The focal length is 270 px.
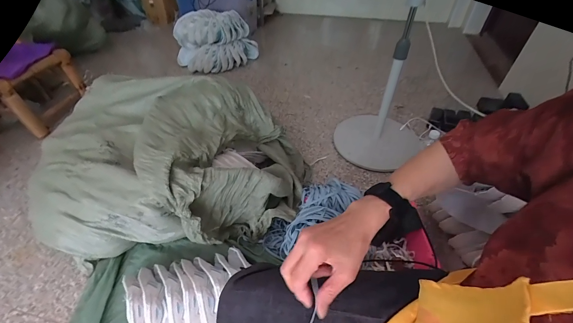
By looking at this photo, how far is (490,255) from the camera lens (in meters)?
0.260

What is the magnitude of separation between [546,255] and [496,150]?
153 millimetres

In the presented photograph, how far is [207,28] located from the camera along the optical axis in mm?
1549

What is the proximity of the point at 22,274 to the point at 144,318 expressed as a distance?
53.8cm

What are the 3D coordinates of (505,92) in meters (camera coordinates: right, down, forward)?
(1.452, -0.458, 1.763)

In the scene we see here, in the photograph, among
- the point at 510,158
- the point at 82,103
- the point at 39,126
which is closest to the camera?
the point at 510,158

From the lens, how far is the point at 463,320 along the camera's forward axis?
22.7 centimetres

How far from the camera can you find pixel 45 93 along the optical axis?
1.481 metres

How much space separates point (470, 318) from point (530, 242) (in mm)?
84

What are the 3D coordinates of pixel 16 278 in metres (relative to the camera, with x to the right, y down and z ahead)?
(-0.835, 0.360, 0.823)

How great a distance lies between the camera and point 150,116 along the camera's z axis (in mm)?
814

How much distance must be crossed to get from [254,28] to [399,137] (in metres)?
1.193

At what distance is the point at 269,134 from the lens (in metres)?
1.088

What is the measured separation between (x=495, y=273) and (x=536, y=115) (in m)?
0.176

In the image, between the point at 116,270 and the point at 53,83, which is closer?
the point at 116,270

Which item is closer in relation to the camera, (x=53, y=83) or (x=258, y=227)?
(x=258, y=227)

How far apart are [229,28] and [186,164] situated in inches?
47.15

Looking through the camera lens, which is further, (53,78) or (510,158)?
(53,78)

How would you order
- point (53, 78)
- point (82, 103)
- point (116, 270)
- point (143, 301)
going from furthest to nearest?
1. point (53, 78)
2. point (82, 103)
3. point (116, 270)
4. point (143, 301)

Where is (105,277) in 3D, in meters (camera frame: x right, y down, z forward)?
(-0.539, 0.344, 0.792)

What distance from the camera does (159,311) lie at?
2.071 ft

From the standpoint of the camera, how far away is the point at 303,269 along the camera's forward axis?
12.81 inches

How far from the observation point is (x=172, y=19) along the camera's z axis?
223.4 cm
